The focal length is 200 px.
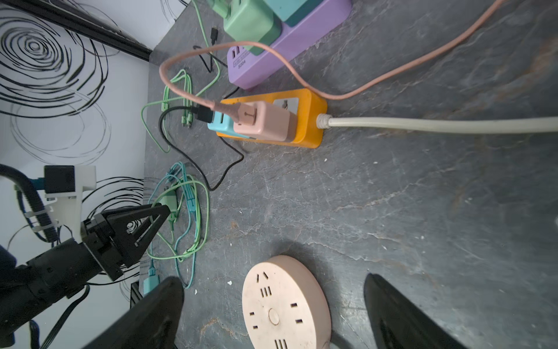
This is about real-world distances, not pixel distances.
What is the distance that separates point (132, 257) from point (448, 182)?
357mm

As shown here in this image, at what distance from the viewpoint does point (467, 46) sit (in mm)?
132

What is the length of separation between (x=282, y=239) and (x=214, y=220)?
6.01 inches

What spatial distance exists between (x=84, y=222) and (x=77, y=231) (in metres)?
0.031

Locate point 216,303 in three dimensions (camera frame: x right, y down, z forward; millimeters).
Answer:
(-93, 200, 320)

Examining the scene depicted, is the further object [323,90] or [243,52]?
[243,52]

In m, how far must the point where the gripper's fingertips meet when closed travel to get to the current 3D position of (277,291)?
0.121

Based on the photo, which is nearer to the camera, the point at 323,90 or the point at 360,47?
the point at 360,47

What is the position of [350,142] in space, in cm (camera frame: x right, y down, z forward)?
(7.3, -2.7, 18.3)

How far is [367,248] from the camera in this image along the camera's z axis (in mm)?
169

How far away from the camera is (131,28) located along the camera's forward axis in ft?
1.953

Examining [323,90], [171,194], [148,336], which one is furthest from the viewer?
[171,194]

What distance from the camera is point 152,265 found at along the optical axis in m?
0.510

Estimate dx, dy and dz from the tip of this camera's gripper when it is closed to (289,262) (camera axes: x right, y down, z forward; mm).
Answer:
(19, 39, 114)

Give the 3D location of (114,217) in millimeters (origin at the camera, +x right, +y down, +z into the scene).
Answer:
(-210, 55, 259)

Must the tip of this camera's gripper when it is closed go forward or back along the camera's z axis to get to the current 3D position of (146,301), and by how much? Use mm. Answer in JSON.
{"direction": "back", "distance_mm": 20}

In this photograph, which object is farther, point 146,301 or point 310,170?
point 310,170

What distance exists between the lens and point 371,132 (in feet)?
0.562

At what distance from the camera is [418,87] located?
150mm

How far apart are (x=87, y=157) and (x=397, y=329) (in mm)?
790

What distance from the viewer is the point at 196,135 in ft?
1.294

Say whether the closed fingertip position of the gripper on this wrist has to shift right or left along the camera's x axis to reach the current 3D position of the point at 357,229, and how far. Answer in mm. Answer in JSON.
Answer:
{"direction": "right", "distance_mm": 77}

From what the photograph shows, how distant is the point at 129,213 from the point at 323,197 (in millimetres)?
269

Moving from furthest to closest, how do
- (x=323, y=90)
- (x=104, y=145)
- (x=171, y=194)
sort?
(x=104, y=145) → (x=171, y=194) → (x=323, y=90)

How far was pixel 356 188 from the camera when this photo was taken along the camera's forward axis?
0.583ft

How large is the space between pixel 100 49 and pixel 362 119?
80.7 cm

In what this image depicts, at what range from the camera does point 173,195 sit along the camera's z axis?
1.443ft
